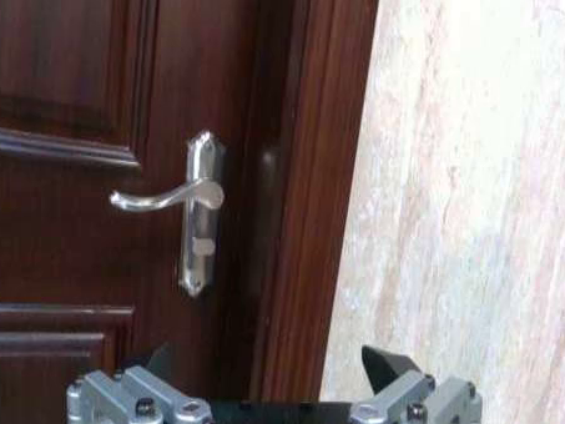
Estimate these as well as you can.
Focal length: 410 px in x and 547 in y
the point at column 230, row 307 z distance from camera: 50.4cm
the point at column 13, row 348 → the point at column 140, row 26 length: 30.3cm
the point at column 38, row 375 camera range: 44.2cm
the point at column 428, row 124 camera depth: 49.4cm
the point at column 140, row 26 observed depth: 42.4cm
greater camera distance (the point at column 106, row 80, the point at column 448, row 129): the point at column 448, row 129
